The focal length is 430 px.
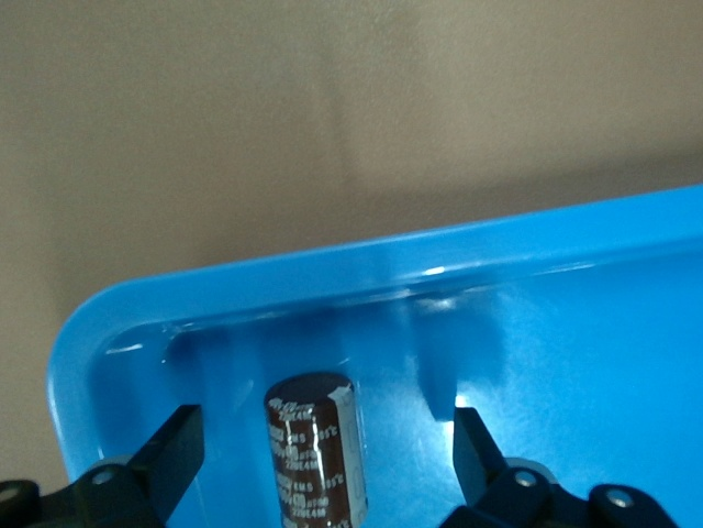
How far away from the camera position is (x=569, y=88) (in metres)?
0.14

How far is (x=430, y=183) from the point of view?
14.6 centimetres

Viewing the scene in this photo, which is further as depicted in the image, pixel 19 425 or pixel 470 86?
pixel 19 425

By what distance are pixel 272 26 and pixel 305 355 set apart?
0.367 ft

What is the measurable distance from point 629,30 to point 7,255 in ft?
0.74

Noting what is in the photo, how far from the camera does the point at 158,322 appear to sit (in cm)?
12.2

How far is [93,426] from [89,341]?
0.03m

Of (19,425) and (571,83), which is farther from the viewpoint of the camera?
(19,425)

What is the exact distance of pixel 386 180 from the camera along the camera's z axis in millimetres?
146

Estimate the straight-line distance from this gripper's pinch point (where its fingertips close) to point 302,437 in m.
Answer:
0.04

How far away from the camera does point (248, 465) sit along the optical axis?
16.0 cm

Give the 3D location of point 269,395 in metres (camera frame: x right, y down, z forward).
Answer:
(-0.028, 0.041, 0.137)

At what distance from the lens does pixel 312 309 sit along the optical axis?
15.0 cm

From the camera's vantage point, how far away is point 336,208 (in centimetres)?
14.8

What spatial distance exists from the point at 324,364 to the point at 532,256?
3.12 inches

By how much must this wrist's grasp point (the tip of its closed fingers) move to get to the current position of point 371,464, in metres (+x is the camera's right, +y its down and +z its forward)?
(0.017, 0.011, -0.005)

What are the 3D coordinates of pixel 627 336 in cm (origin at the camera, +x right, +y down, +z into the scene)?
(9.7, 2.4, 15.1)

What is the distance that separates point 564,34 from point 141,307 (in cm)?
15.7

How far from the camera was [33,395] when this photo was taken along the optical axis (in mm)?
160

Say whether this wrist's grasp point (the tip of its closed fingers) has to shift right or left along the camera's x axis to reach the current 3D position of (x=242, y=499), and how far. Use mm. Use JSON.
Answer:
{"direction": "left", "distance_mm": 33}

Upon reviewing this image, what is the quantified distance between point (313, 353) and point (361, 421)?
32 mm

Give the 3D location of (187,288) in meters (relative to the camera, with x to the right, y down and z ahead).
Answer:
(-0.047, 0.006, 0.120)

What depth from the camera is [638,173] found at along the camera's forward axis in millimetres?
144

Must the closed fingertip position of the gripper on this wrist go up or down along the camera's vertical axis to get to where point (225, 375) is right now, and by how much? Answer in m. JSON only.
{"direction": "up", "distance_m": 0.024}
